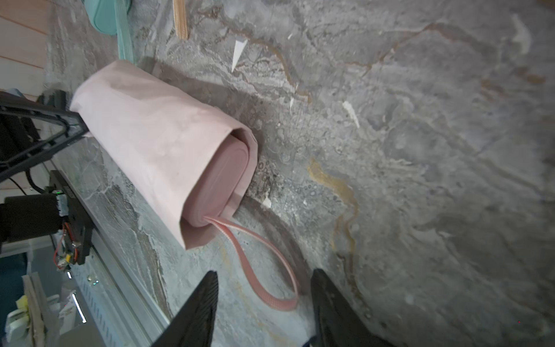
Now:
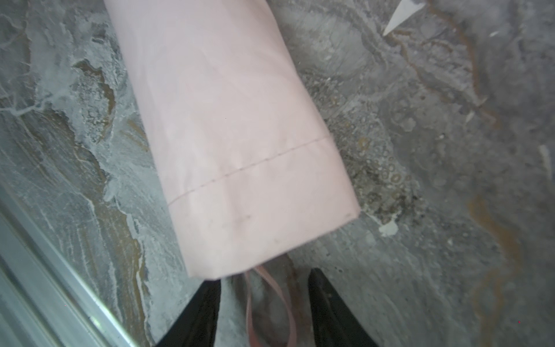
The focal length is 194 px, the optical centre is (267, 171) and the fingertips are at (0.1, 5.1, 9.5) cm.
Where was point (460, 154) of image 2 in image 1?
[292, 133]
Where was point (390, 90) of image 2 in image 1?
[243, 106]
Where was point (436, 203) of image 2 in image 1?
[288, 175]
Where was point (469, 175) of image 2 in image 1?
[303, 146]
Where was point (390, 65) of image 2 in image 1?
[239, 89]
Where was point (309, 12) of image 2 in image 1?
[195, 78]
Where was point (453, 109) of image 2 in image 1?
[280, 102]
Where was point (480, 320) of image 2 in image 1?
[342, 262]
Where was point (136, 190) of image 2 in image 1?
[149, 219]
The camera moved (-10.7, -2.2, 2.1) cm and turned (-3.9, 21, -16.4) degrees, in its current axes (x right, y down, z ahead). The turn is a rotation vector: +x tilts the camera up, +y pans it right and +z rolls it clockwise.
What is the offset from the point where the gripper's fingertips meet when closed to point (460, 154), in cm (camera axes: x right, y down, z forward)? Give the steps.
Same point in image 1: (292, 133)
Lens distortion: small
Corrected for the turn = (292, 133) rotated by (3.9, -21, 16.4) degrees = (233, 117)
Shift in x = 233 - 460 = -227 px
Pixels from centre = 233 - 267 = -34 px
Depth = (focal length · move right - pixels from centre · move ahead) / shift = (194 · (-10.7) - (-34) · 2.1) / (-227) = (-2075.8 - (-71.4)) / (-227) = -2004.4 / (-227) = 8.8 cm
Right of the camera = (x - centre x) · depth / focal length = (460 - 267) · 8.8 / 194 = 8.8 cm
Down from the camera = (y - centre y) · depth / focal length = (154 - 171) · 8.8 / 194 = -0.8 cm
Offset = (right, down, depth) - fingertips = (8.8, -0.8, 8.8) - (0.1, 5.1, 9.5) = (8.7, -5.9, -0.7) cm
Would closing now pinch that exact spot? no
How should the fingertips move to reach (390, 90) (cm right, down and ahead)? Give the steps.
Same point in image 1: (243, 106)
Lens distortion: small
Corrected for the turn = (243, 106) rotated by (3.9, -21, 16.4) degrees = (188, 68)
Shift in x = 188 - 390 = -202 px
Pixels from centre = 188 - 267 = -79 px
Depth = (focal length · move right - pixels from centre · move ahead) / shift = (194 · (-10.7) - (-79) · 2.1) / (-202) = (-2075.8 - (-165.9)) / (-202) = -1909.9 / (-202) = 9.5 cm
Right of the camera ≈ 6.0 cm
Down from the camera ≈ -3.7 cm
Offset = (right, down, depth) - fingertips = (6.0, -3.7, 9.5) - (0.1, 5.1, 9.5) = (5.9, -8.8, 0.0) cm
Would closing now pinch that exact spot? no
